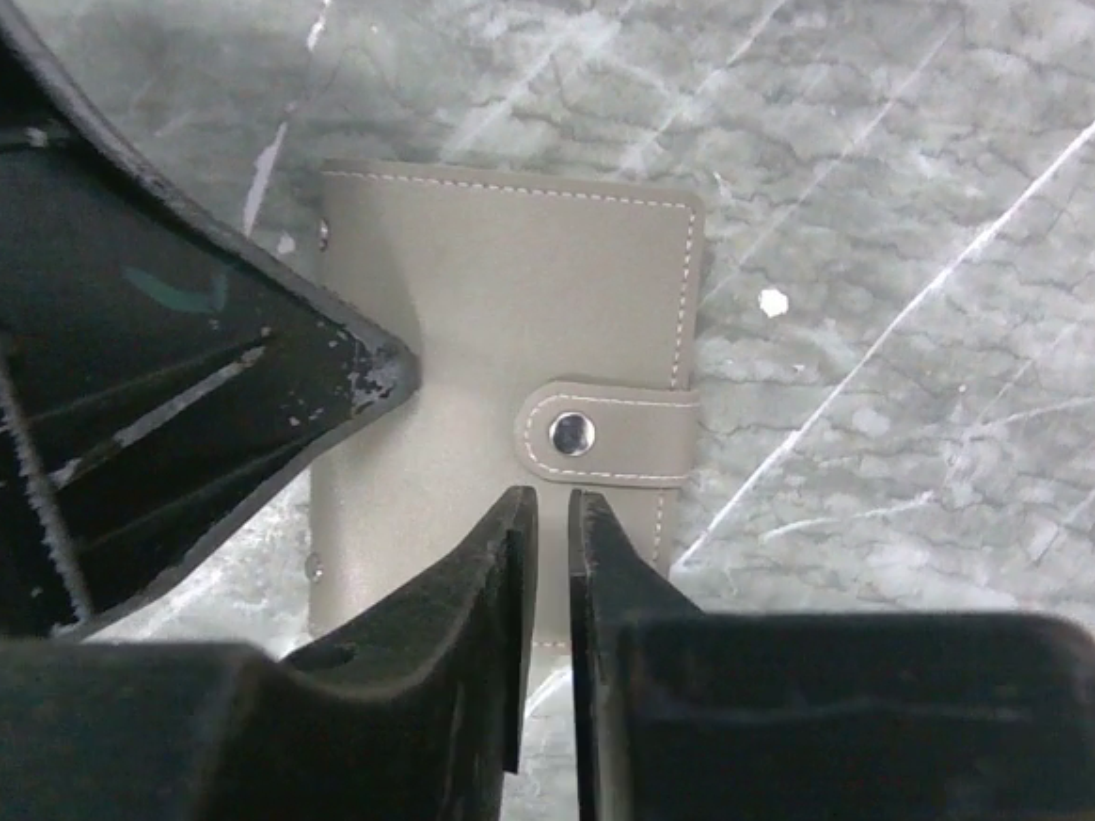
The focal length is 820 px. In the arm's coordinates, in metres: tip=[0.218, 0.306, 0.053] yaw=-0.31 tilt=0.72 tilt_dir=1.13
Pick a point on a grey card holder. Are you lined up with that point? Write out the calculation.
Grey card holder: pixel (522, 273)
Going straight down, the gripper lands at: (543, 476)
Gap right in the picture: about -0.005 m
Gap up in the picture: about 0.044 m
Picture right, in the arm's axes = (cos(yaw), sin(yaw)) = (cos(-0.31), sin(-0.31)) = (0.952, -0.305)
Picture up, in the arm's axes = (-sin(yaw), cos(yaw)) = (0.305, 0.952)
Move = gap right * picture right + gap up * picture up = -0.005 * (0.952, -0.305) + 0.044 * (0.305, 0.952) = (0.009, 0.043) m
Target = tip + move = (0.218, 0.306) + (0.009, 0.043) = (0.227, 0.349) m
Distance to move = sqrt(0.009^2 + 0.043^2) = 0.044 m
Lined up (within 0.02 m)? 0.044 >= 0.02, so no
